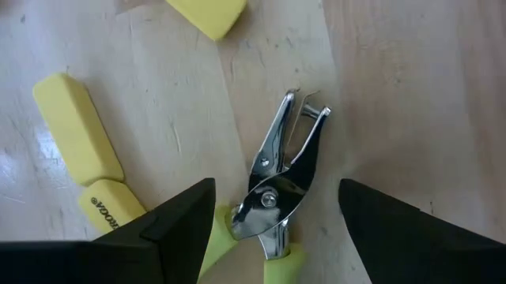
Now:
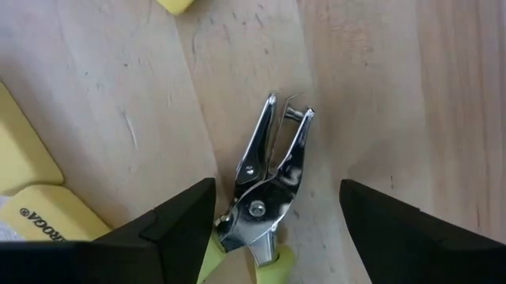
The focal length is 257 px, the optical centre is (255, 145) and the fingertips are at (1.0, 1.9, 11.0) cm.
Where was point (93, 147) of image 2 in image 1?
[148, 152]
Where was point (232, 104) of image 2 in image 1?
[262, 118]
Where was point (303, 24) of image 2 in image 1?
[332, 43]
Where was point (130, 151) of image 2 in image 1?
[175, 157]
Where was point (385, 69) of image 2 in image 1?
[419, 82]
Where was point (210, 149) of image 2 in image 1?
[241, 157]
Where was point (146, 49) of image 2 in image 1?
[193, 71]
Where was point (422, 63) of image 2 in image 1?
[464, 79]
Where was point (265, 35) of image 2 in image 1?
[295, 56]
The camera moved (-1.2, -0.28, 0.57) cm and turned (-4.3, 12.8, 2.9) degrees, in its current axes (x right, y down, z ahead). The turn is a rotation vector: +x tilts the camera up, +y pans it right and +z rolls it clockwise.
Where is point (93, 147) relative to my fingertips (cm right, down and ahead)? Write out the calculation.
Same point in image 1: (148, 152)
Lens distortion: small
Corrected for the turn = (148, 152) rotated by (4.3, -12.8, -2.9) degrees = (72, 140)
Shift in x = 72 − 93 = -21 px
Pixels from centre = 72 − 255 = -183 px
Depth = (focal length × move right − pixels from centre × move ahead) ÷ shift = (257 × (-1.2) − (-183) × 0.57) ÷ (-21) = (-308.4 − (-104.31)) ÷ (-21) = -204.09 ÷ (-21) = 9.7 cm
Right of the camera = (x − centre x) × depth ÷ focal length = (93 − 255) × 9.7 ÷ 257 = -6.1 cm
Down from the camera = (y − centre y) × depth ÷ focal length = (147 − 145) × 9.7 ÷ 257 = 0.1 cm
From the fingertips = (right, down, depth) − fingertips = (-6.1, 0.1, 9.7) − (1.0, 1.9, 11.0) = (-7.1, -1.8, -1.3) cm
Would closing now pinch that exact spot? no
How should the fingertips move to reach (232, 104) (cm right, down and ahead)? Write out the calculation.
Same point in image 1: (262, 118)
Lens distortion: small
Corrected for the turn = (262, 118) rotated by (4.3, -12.8, -2.9) degrees = (202, 99)
Shift in x = 202 − 232 = -30 px
Pixels from centre = 202 − 255 = -53 px
Depth = (focal length × move right − pixels from centre × move ahead) ÷ shift = (257 × (-1.2) − (-53) × 0.57) ÷ (-30) = (-308.4 − (-30.21)) ÷ (-30) = -278.19 ÷ (-30) = 9.3 cm
Right of the camera = (x − centre x) × depth ÷ focal length = (232 − 255) × 9.3 ÷ 257 = -0.8 cm
Down from the camera = (y − centre y) × depth ÷ focal length = (104 − 145) × 9.3 ÷ 257 = -1.5 cm
From the fingertips = (right, down, depth) − fingertips = (-0.8, -1.5, 9.3) − (1.0, 1.9, 11.0) = (-1.8, -3.4, -1.7) cm
Would closing now pinch that exact spot? no
